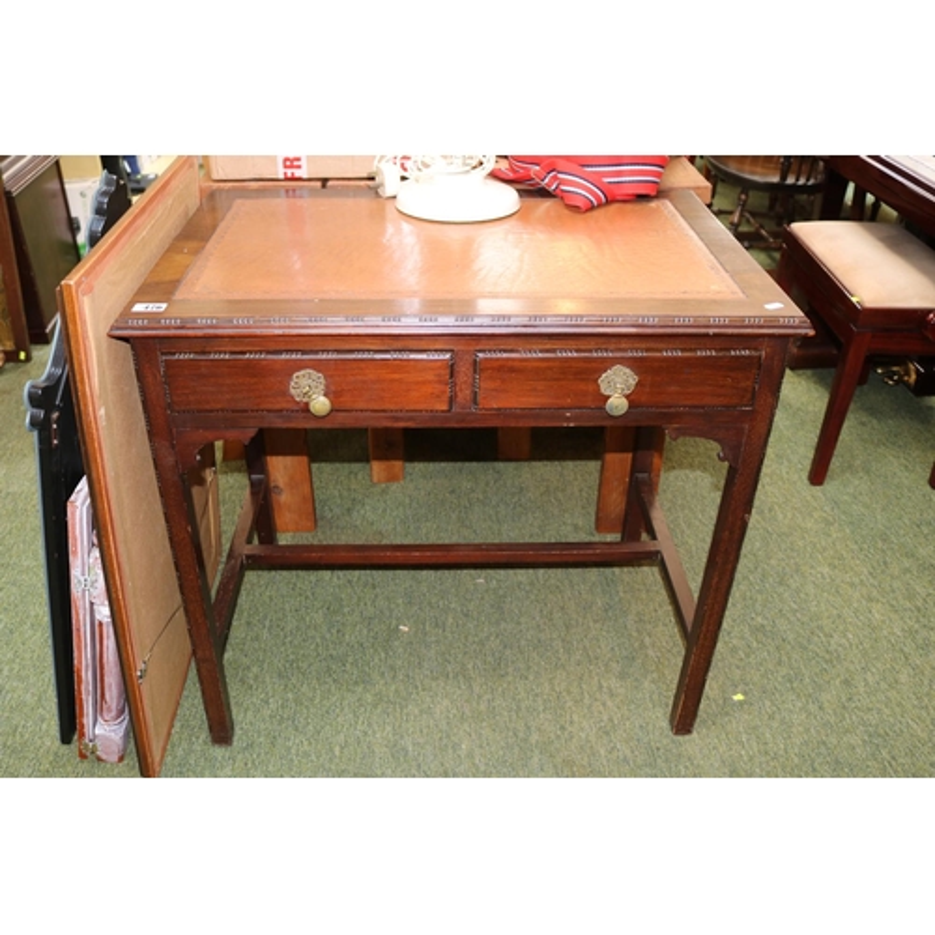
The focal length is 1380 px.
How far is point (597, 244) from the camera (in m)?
1.93
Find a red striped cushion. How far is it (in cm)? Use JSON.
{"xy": [588, 176], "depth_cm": 204.8}
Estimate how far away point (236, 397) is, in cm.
175.4
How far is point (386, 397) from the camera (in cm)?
176.0
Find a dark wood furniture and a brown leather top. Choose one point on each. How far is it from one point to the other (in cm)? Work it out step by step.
Dark wood furniture: pixel (459, 363), depth ≈ 173.9 cm
Brown leather top: pixel (451, 255), depth ≈ 187.6 cm
Difference in the image plane ≈ 15.8 cm
Depth difference = 187.6 - 173.9 = 13.7 cm
Distance = √(difference in the image plane² + depth difference²) = √(15.8² + 13.7²) = 20.9 cm
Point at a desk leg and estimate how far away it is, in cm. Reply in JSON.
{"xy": [187, 552], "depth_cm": 189.4}
